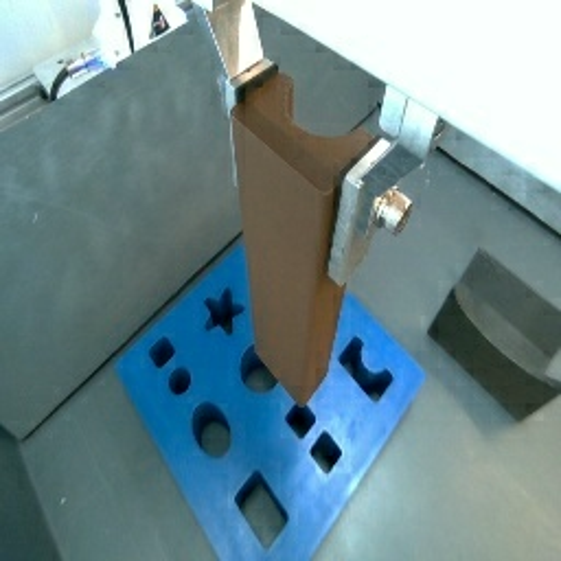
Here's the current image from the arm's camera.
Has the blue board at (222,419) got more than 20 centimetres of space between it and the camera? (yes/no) Yes.
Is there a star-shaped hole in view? Yes, there is
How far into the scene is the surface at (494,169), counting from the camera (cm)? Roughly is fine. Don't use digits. Fifty-one centimetres.
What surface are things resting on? They are resting on a flat grey surface.
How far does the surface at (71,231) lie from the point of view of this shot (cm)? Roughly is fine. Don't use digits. Thirty-six centimetres.
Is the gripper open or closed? Closed on a brown block
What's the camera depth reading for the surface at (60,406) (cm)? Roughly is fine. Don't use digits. Thirty-eight centimetres.
